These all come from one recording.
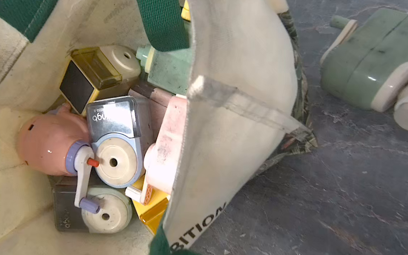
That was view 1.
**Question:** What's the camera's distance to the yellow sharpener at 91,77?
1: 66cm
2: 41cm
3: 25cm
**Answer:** 3

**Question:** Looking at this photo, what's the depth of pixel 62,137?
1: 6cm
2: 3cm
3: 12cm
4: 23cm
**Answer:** 4

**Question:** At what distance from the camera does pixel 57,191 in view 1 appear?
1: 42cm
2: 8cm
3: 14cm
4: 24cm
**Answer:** 4

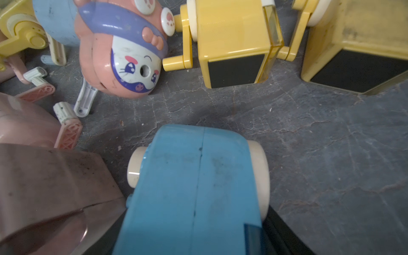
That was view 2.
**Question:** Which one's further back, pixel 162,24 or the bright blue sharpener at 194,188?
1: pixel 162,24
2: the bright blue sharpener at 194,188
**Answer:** 1

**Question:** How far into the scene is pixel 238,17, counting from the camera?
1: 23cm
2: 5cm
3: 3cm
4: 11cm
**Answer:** 4

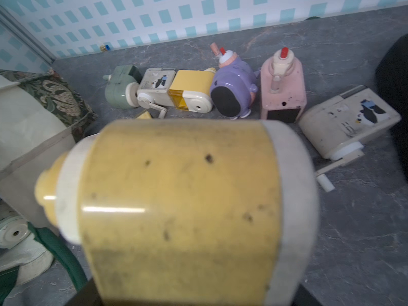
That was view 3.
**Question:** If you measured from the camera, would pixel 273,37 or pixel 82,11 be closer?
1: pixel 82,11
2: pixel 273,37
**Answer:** 2

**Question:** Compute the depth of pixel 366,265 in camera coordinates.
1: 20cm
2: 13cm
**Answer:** 1

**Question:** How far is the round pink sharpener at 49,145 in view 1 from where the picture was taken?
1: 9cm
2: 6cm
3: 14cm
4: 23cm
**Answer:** 4

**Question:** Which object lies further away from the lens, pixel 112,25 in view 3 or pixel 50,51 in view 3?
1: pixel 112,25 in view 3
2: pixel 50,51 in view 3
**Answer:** 2

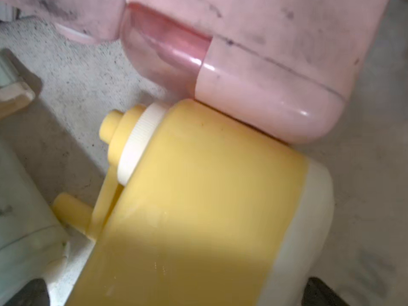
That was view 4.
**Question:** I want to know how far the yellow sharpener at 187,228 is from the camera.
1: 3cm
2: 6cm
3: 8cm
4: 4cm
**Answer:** 3

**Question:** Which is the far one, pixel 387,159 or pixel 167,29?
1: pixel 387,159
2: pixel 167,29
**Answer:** 1

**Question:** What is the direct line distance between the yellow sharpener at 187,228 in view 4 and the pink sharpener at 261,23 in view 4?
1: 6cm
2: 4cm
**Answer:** 1

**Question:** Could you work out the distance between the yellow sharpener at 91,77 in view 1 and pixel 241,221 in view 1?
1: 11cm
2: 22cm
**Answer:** 2

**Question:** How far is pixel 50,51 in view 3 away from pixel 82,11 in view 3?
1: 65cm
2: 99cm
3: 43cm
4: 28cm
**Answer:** 4

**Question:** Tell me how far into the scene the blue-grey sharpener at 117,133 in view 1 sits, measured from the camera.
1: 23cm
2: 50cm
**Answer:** 1

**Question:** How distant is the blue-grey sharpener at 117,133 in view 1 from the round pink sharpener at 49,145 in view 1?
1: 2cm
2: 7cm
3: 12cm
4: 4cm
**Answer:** 2

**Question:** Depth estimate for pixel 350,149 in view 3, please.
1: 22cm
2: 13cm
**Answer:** 1

